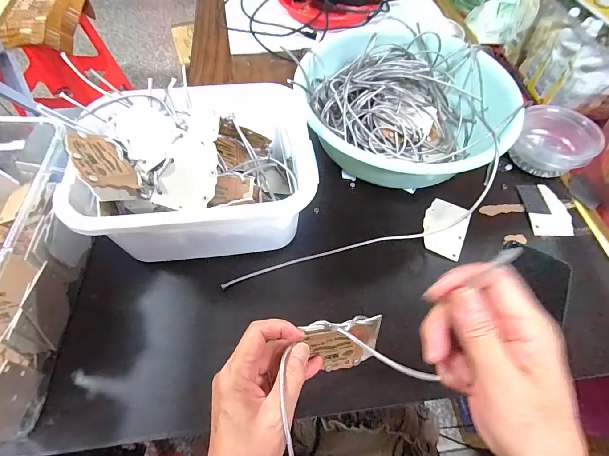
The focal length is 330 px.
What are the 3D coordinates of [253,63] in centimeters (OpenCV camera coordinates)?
(-10.7, -34.6, 70.0)

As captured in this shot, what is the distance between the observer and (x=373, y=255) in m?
0.427

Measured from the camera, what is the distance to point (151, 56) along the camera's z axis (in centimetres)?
184.4

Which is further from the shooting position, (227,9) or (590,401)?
(227,9)

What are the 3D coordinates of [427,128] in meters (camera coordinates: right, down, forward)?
(0.186, -0.150, 0.503)

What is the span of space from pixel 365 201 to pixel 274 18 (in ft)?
1.833

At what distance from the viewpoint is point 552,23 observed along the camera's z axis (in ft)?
1.906

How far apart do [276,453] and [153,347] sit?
0.649 feet

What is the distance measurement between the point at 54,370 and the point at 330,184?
393 millimetres

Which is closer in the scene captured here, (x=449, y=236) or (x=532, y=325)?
(x=532, y=325)

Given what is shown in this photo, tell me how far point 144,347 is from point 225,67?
1.899 feet

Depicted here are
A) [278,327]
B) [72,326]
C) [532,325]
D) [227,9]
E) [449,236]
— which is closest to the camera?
[532,325]

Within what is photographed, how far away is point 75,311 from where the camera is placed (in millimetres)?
386

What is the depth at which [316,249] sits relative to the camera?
431 mm

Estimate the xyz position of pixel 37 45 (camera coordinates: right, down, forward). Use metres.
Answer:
(-0.911, -0.624, 1.135)

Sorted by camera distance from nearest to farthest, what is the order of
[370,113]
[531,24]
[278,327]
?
1. [278,327]
2. [370,113]
3. [531,24]

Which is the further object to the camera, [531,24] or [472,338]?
[531,24]

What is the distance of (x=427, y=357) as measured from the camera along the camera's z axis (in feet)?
0.713

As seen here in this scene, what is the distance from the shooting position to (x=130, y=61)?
178.3 cm

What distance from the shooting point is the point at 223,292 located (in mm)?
399

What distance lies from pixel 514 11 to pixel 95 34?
1.562 metres

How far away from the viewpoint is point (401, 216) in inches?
18.27

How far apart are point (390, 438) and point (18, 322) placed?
17.39 inches
